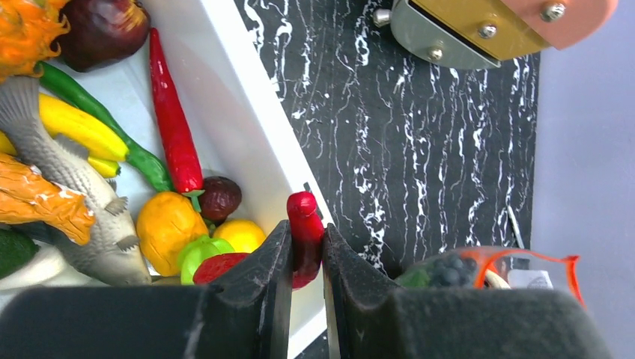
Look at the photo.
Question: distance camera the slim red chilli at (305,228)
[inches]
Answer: 4.9in or so.

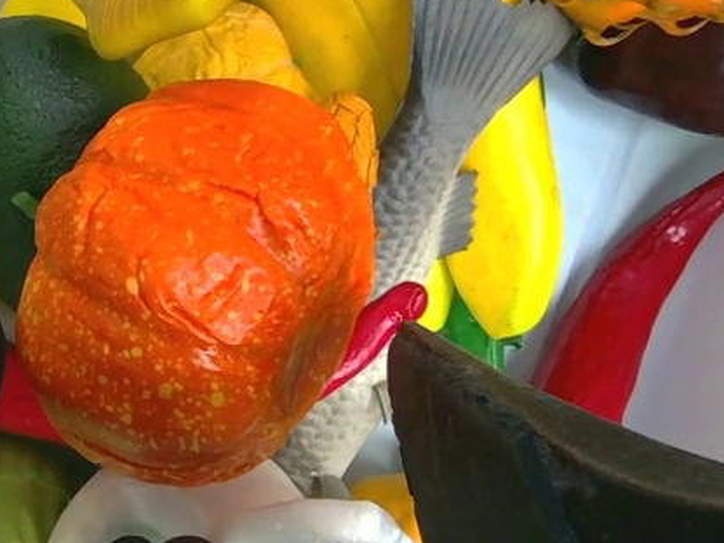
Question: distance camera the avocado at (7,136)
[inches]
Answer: 5.8in or so.

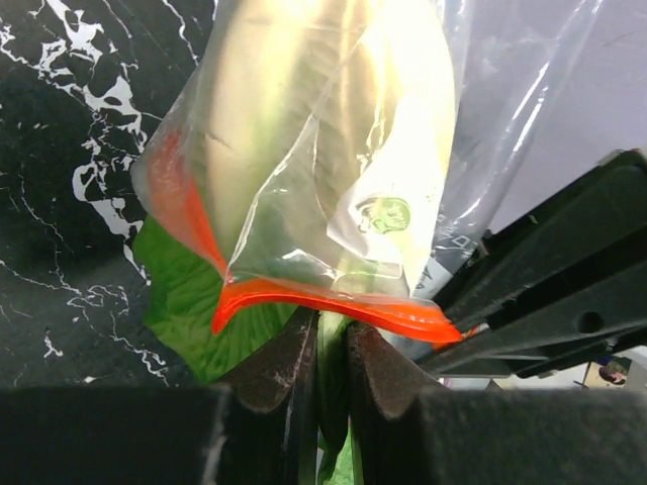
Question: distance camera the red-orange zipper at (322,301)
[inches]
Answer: 4.5in or so.

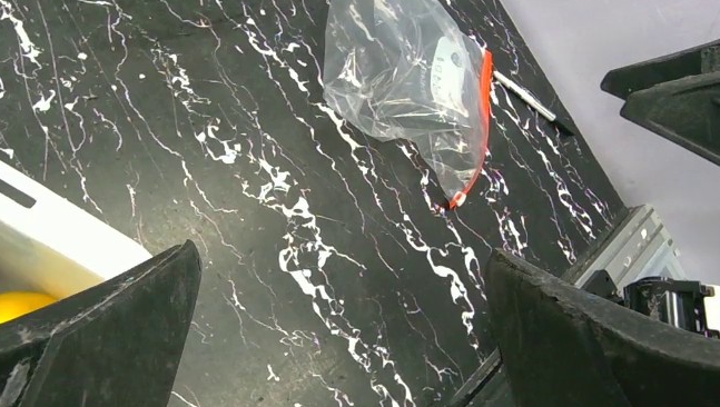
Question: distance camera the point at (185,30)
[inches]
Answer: 17.7in or so.

